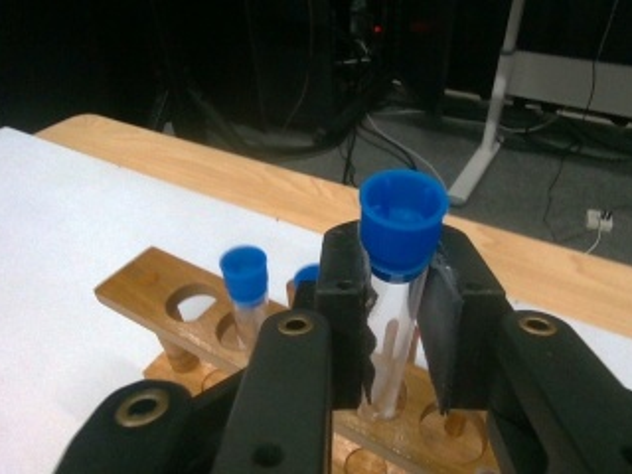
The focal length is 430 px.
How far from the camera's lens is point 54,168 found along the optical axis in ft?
1.516

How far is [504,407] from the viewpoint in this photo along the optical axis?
0.070 metres

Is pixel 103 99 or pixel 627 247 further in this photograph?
pixel 103 99

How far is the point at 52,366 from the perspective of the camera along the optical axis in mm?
277

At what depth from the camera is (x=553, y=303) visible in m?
0.309

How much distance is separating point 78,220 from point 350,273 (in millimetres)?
381

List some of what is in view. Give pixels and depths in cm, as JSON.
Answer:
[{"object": "blue-capped tube", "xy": [401, 259], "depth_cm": 7.4}]

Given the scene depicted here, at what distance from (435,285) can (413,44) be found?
1.844 m

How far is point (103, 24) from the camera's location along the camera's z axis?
1.340 m

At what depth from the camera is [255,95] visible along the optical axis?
1548 millimetres

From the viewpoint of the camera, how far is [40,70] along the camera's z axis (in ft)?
3.900

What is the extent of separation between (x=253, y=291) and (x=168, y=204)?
0.912 feet

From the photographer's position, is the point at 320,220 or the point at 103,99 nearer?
the point at 320,220

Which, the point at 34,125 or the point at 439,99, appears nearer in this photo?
the point at 34,125

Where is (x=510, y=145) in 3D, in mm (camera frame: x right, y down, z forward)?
(784, -370, 1667)

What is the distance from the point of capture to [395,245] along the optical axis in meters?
0.072

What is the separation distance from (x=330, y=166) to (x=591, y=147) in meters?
1.046

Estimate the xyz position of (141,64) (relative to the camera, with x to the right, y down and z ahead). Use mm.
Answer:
(-587, -585, 1492)
